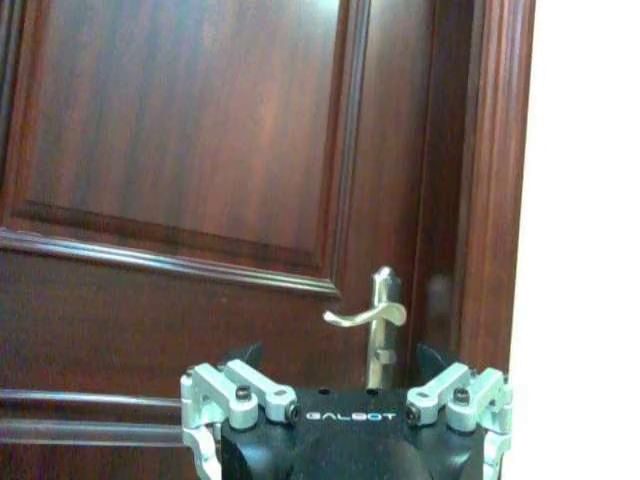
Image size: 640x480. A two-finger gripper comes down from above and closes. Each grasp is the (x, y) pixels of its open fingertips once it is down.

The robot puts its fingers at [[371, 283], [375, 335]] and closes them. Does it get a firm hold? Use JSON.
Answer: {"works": true}

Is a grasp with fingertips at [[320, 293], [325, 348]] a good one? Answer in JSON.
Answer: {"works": false, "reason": "off_balance"}

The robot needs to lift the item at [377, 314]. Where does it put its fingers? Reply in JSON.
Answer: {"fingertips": [[358, 297], [358, 330]]}

